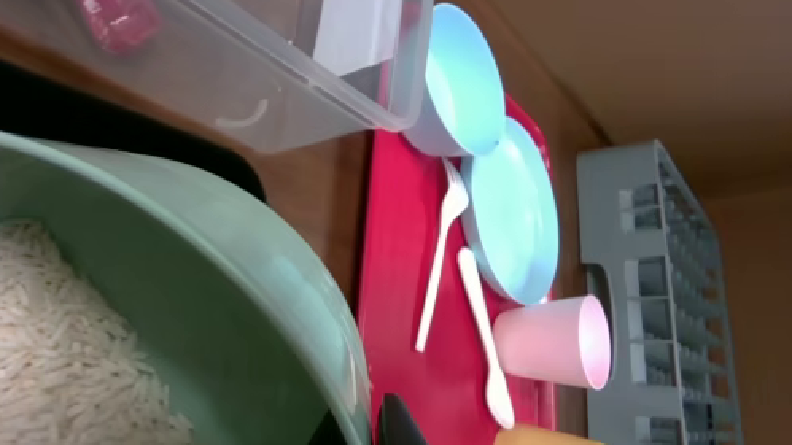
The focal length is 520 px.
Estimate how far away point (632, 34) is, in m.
0.606
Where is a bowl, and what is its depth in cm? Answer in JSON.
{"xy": [462, 100], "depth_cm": 44.1}
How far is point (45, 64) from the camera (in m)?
0.214
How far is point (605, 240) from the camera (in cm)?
66.5
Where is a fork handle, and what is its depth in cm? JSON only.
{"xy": [447, 220], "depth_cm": 40.9}
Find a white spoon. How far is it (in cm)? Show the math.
Location: (496, 393)
Edges: (460, 250), (505, 427)
Span in the image = sqrt((505 - 460)^2 + (427 - 250)^2) = 183 px
Actual span: about 15.4 cm
Distance from the camera = focal length * actual span / span in the image = 520 * 15.4 / 183 = 43.8 cm
